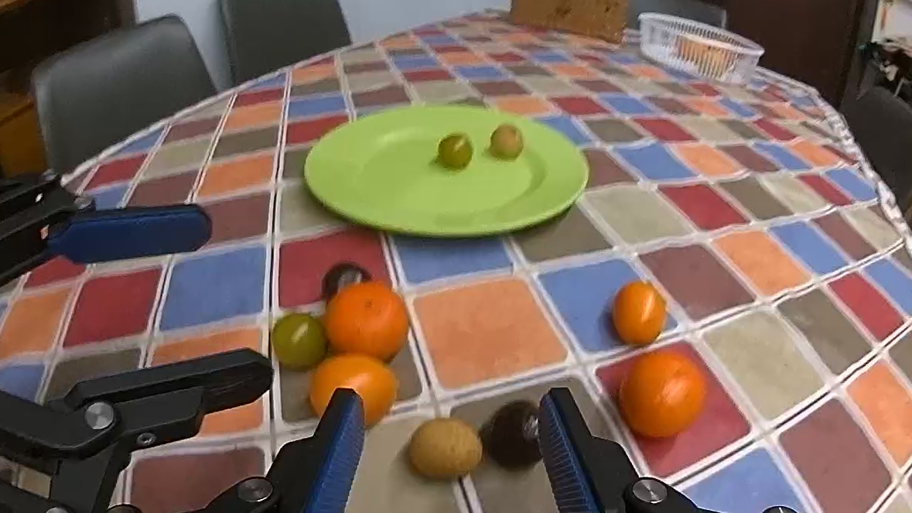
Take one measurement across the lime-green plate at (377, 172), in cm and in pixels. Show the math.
Physical span ≈ 21.7 cm
Edges: (305, 171), (587, 171)
Span in the image = 587 − 305 = 282 px
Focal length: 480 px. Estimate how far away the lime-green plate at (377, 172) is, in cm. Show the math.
Distance from the camera = focal length × physical span / span in the image = 480 × 21.7 / 282 = 36.9 cm
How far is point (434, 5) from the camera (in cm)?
172.3
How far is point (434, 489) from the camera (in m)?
0.180
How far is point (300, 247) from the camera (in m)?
0.303
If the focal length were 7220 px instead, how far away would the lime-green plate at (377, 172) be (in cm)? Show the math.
Distance from the camera = focal length × physical span / span in the image = 7220 × 21.7 / 282 = 555.6 cm
